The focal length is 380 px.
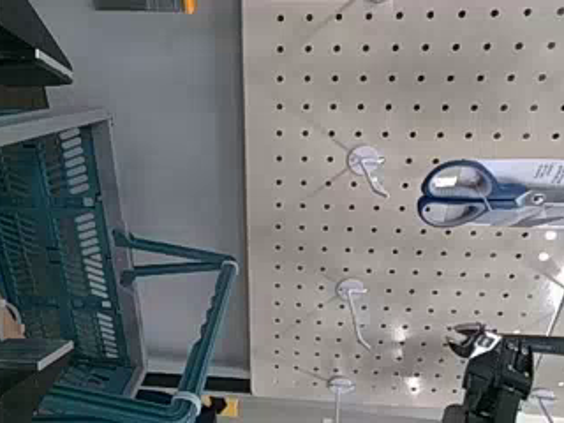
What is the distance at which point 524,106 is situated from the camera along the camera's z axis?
0.412 meters

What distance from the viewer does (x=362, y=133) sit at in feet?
1.410

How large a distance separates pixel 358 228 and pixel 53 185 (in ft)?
1.113

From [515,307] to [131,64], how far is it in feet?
1.862

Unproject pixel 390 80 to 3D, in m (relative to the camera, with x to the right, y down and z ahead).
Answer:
(0.112, -0.138, 0.410)

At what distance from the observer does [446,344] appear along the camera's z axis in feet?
1.781

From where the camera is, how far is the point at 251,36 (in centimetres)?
39.7

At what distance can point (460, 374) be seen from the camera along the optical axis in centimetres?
56.1

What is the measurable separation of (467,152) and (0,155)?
1.574 ft

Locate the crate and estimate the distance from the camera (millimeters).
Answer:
(36, 230), 372 millimeters

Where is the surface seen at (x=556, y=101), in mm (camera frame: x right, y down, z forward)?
(277, -112, 409)

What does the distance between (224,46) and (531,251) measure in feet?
1.422

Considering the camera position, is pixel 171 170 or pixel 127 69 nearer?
pixel 127 69

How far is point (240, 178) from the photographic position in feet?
1.612

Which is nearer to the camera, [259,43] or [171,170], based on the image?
[259,43]

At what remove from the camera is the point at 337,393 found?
0.580 meters

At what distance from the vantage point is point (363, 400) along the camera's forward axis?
1.938 ft

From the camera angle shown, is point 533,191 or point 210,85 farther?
point 210,85
